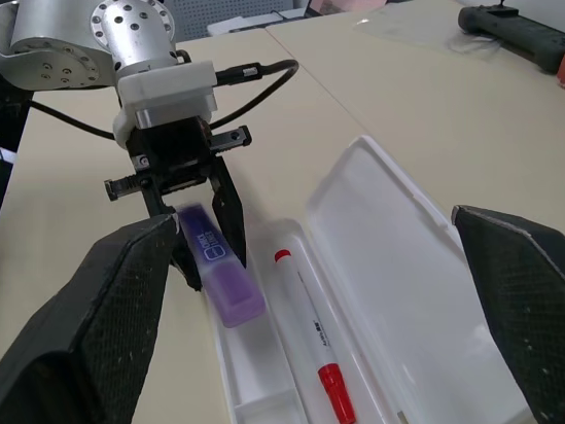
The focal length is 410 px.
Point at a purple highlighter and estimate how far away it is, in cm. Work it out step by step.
Pixel: (236, 296)
Endpoints: (199, 273), (234, 254)
Apparent size = √((234 − 199)² + (273 − 254)²) = 40 px
Actual size ≈ 2.5 cm
Distance = focal length × actual size ÷ apparent size = 410 × 2.5 ÷ 40 = 25.6 cm
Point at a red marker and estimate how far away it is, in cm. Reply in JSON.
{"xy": [329, 374], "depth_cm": 25.3}
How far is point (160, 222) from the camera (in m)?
0.090
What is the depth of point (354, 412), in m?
0.236
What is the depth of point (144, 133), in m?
0.246
